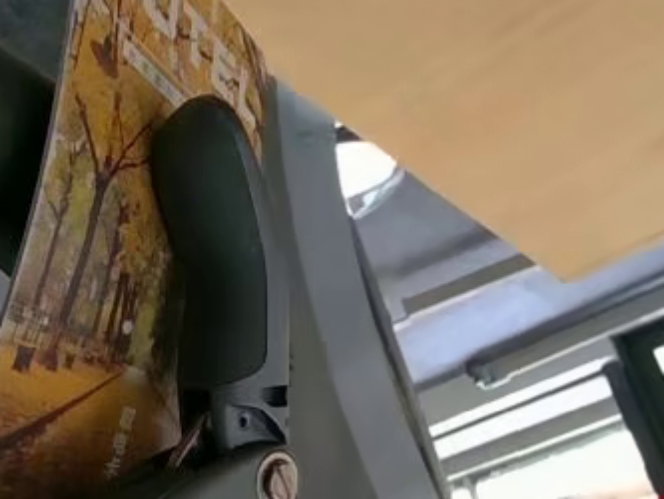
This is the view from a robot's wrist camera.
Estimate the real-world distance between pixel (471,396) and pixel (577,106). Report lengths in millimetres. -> ~2990 mm
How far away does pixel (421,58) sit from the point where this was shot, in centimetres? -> ~32.3 cm
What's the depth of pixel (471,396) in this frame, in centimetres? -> ~328.5 cm
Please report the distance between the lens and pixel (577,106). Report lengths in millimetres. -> ~388 mm
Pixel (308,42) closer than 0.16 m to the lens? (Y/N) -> N
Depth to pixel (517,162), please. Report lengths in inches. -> ~16.2 in
